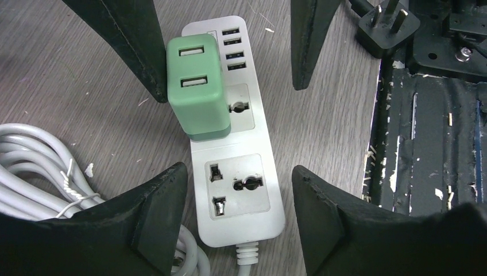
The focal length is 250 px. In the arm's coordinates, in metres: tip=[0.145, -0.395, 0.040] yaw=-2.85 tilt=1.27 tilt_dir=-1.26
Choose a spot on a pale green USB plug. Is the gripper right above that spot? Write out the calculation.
Pale green USB plug: pixel (197, 99)
Going straight down, the gripper lands at: (239, 169)
Gap right in the picture ≈ -0.015 m
Gap up in the picture ≈ 0.017 m
Picture right, in the arm's axes = (cos(yaw), sin(yaw)) = (cos(-2.85), sin(-2.85)) = (-0.958, -0.287)
Picture up, in the arm's axes = (-sin(yaw), cos(yaw)) = (0.287, -0.958)
Move = gap right · picture right + gap up · picture up = -0.015 · (-0.958, -0.287) + 0.017 · (0.287, -0.958) = (0.019, -0.012) m
Goal = tip + move = (0.145, -0.395) + (0.019, -0.012) = (0.164, -0.407) m
Length of the move = √(0.019² + (-0.012)²) = 0.022 m
Lined up (within 0.02 m)? 0.022 ≥ 0.02, so no
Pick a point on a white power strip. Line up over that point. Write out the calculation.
White power strip: pixel (239, 200)
Going straight down, the gripper lands at: (239, 169)
Gap right in the picture ≈ 0.000 m
Gap up in the picture ≈ -0.020 m
Picture right, in the arm's axes = (cos(yaw), sin(yaw)) = (cos(-2.85), sin(-2.85)) = (-0.958, -0.287)
Picture up, in the arm's axes = (-sin(yaw), cos(yaw)) = (0.287, -0.958)
Move = gap right · picture right + gap up · picture up = 0.000 · (-0.958, -0.287) + (-0.020) · (0.287, -0.958) = (-0.006, 0.019) m
Goal = tip + move = (0.145, -0.395) + (-0.006, 0.019) = (0.139, -0.376) m
Length of the move = √((-0.006)² + 0.019²) = 0.01992 m
Lined up to begin with (within 0.02 m)? 0.01992 < 0.02, so yes
